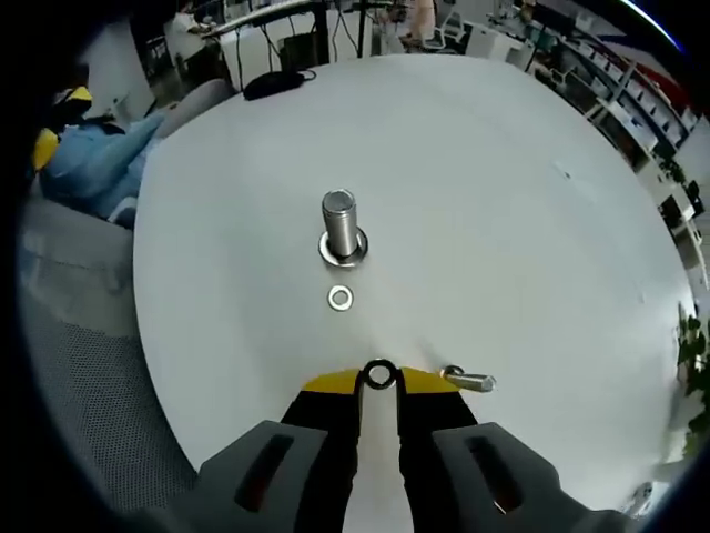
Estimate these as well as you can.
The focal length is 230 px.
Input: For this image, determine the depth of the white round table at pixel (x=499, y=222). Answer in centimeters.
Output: 20.2cm.
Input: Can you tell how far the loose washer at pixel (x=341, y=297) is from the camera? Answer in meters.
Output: 0.169m.
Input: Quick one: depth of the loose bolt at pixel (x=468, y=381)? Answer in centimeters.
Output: 10.8cm.
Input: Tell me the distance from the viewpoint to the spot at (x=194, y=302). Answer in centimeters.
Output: 16.0cm.
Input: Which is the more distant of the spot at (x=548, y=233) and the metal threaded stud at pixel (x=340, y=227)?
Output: The spot at (x=548, y=233).
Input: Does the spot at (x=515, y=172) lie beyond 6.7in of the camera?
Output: Yes.
